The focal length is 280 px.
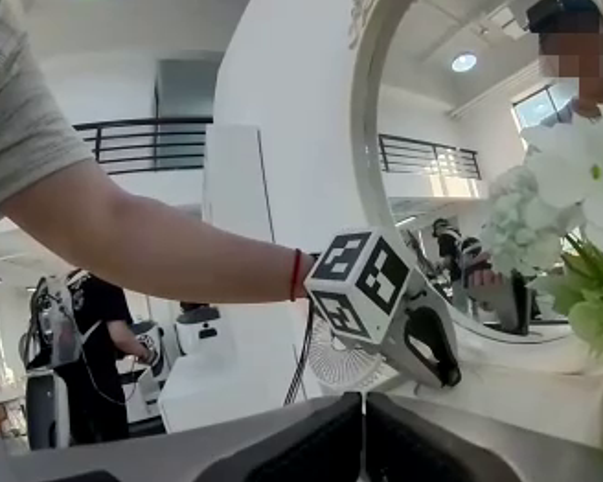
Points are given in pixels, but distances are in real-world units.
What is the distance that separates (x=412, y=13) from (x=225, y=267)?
20.46 inches

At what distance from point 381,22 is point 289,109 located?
0.586 m

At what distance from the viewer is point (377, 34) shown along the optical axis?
1.443 feet

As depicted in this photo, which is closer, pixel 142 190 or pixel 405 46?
pixel 405 46

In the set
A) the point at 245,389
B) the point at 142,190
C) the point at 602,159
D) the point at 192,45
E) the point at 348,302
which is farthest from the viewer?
the point at 192,45

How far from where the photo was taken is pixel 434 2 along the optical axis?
1.144 feet

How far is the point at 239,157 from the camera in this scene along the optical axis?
4.456 ft

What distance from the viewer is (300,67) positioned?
33.32 inches

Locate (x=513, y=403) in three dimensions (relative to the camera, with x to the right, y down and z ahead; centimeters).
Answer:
(19.0, 15.3, 18.4)

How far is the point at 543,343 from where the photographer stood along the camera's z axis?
22.5 centimetres

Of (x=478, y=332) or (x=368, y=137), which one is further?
(x=368, y=137)

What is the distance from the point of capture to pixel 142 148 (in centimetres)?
371.2

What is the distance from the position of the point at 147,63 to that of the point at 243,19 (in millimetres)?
3274

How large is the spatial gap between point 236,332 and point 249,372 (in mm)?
188

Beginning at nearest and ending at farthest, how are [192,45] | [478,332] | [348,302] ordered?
[348,302], [478,332], [192,45]

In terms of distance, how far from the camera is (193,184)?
368.0 cm

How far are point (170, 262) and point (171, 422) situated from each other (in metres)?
0.975

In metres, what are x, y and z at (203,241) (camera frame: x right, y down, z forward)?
(-0.102, 0.001, 0.288)

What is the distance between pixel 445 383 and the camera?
0.877 feet

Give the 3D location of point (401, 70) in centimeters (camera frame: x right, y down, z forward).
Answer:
(17.4, -32.4, 45.5)

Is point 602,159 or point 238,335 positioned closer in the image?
point 602,159

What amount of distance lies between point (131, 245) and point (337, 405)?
0.869 ft

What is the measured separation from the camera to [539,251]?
3.57 inches
